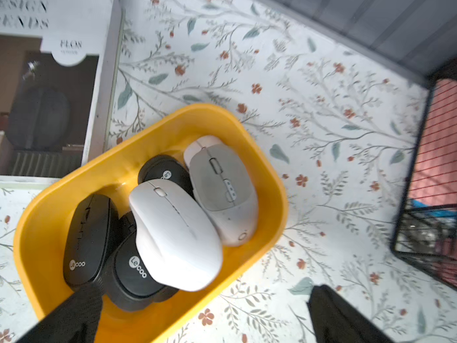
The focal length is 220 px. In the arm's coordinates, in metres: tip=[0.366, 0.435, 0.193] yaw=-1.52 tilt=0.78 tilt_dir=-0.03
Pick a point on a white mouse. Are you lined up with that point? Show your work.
White mouse: at (178, 245)
Going straight down, the gripper lands at: (200, 272)
Gap right in the image ≈ -0.018 m
Gap up in the image ≈ 0.020 m
Image right, in the arm's axes = (cos(yaw), sin(yaw)) = (cos(-1.52), sin(-1.52)) = (0.051, -0.999)
Image up, in the arm's axes = (-sin(yaw), cos(yaw)) = (0.999, 0.051)
Move = gap right × image right + gap up × image up = -0.018 × (0.051, -0.999) + 0.020 × (0.999, 0.051) = (0.019, 0.019) m
Target = tip + move = (0.366, 0.435) + (0.019, 0.019) = (0.385, 0.454) m
Length of the move = √(0.019² + 0.019²) = 0.027 m
Lined up (within 0.02 m)? 0.027 ≥ 0.02, so no
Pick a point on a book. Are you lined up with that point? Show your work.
Book: at (18, 126)
Going straight down, the gripper lands at: (200, 272)
Gap right in the image ≈ -0.205 m
Gap up in the image ≈ 0.137 m
Image right, in the arm's axes = (cos(yaw), sin(yaw)) = (cos(-1.52), sin(-1.52)) = (0.051, -0.999)
Image up, in the arm's axes = (-sin(yaw), cos(yaw)) = (0.999, 0.051)
Move = gap right × image right + gap up × image up = -0.205 × (0.051, -0.999) + 0.137 × (0.999, 0.051) = (0.126, 0.212) m
Target = tip + move = (0.366, 0.435) + (0.126, 0.212) = (0.492, 0.647) m
Length of the move = √(0.126² + 0.212²) = 0.247 m
Lined up (within 0.02 m)? 0.247 ≥ 0.02, so no
